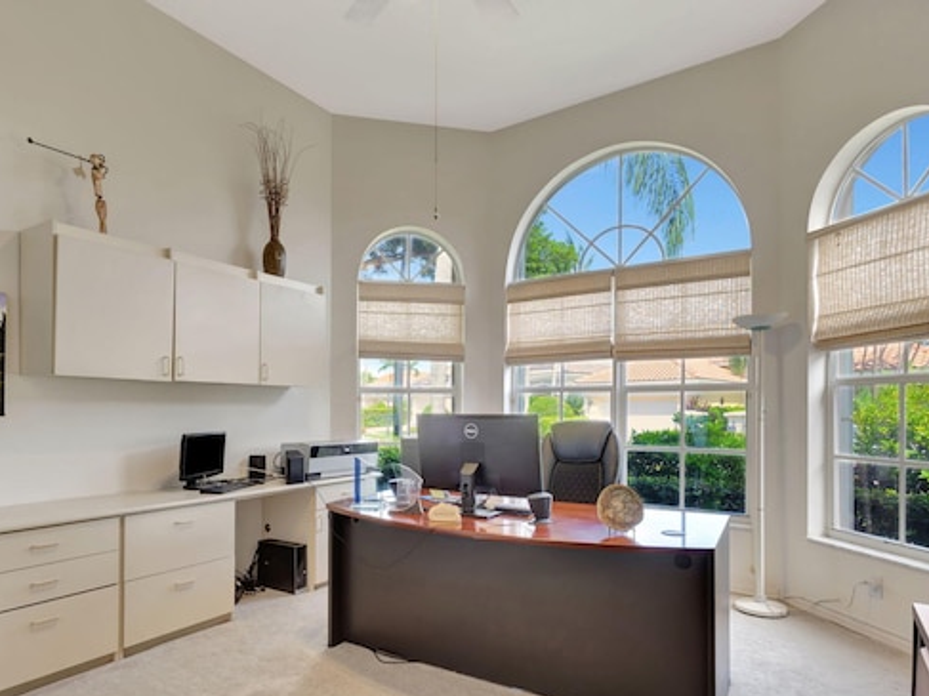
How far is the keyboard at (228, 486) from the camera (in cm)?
358.6
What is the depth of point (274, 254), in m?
4.066
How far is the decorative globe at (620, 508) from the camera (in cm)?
234.4
